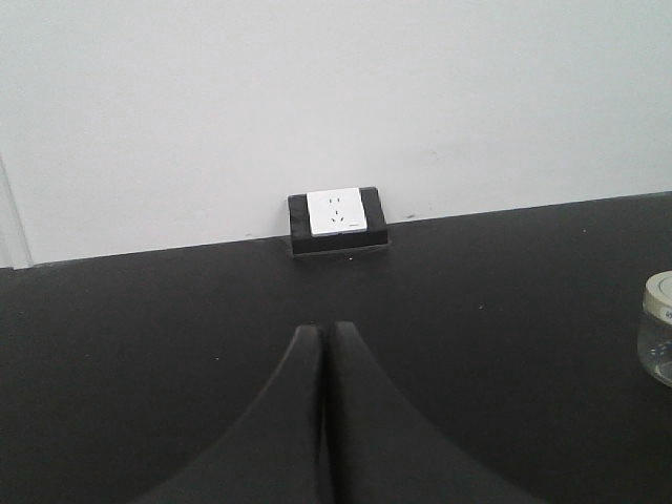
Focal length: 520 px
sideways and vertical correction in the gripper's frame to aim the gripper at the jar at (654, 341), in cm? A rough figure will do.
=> 27 right and 17 down
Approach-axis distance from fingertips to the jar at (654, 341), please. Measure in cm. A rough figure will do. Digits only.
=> 25
